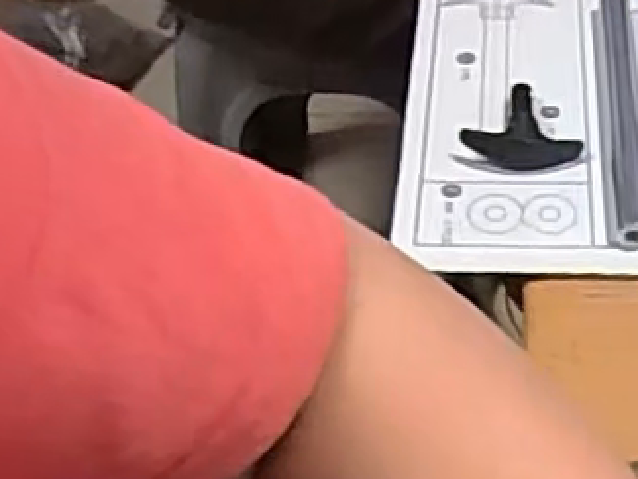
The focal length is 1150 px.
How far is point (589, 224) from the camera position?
1.641ft

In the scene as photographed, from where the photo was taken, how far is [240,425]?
28.0cm

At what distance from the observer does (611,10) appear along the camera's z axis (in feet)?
1.980

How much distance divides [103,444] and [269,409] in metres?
0.041

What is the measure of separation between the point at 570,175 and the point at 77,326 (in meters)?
0.327

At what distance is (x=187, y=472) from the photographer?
11.26 inches

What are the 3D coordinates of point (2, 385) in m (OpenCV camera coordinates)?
(-0.059, 0.028, 0.233)

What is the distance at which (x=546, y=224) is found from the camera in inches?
19.84

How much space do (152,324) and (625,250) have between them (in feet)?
0.940

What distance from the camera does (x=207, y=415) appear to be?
27.3 centimetres

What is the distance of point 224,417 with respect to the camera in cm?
27.6

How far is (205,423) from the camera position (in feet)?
0.899

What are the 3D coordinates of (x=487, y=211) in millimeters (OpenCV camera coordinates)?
(76, -13, 514)

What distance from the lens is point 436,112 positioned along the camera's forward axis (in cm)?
55.1

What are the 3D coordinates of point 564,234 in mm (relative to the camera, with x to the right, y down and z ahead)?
(109, -2, 499)
